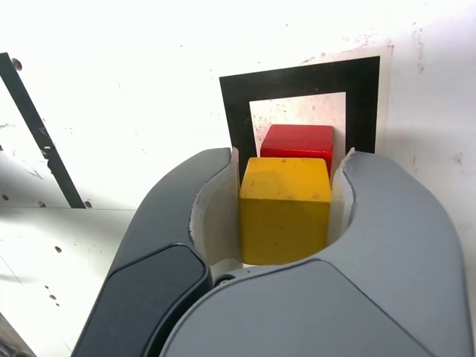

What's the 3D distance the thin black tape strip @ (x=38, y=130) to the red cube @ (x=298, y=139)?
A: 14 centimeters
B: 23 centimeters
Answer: B
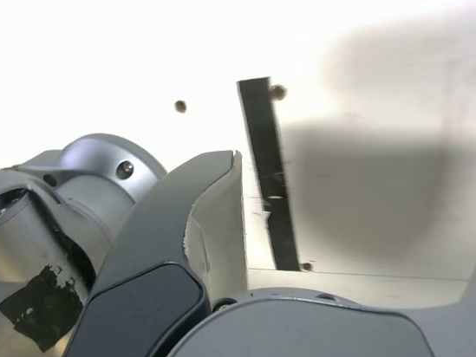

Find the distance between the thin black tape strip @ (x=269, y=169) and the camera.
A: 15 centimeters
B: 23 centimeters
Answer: B
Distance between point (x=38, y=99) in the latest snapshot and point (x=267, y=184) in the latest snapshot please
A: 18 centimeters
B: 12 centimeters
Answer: A
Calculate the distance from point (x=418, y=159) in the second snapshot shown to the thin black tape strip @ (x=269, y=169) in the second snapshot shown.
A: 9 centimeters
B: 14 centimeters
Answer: A
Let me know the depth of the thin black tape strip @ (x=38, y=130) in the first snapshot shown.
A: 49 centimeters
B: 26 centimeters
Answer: B
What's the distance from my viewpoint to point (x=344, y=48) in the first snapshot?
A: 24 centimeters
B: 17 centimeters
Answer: B
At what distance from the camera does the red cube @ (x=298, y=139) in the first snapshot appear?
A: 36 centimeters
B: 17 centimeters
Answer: B
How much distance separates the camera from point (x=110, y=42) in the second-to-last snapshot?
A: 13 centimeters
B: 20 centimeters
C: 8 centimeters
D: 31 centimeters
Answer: B
